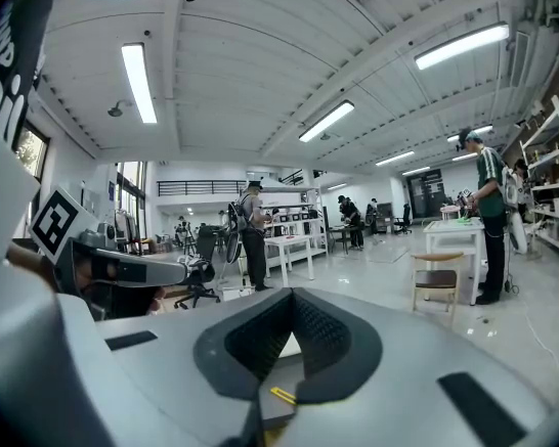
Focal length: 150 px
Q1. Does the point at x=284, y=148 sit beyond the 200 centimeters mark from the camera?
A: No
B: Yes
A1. B

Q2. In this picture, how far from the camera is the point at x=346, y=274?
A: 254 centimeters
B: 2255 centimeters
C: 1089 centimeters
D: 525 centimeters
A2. A

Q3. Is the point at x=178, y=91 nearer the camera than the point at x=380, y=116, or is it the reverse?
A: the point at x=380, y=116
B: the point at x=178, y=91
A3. B

